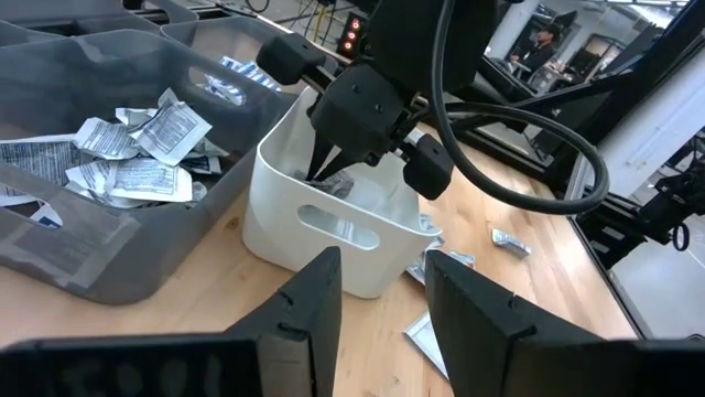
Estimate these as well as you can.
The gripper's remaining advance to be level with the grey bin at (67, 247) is 6 cm.
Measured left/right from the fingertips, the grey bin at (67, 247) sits 15 cm left.
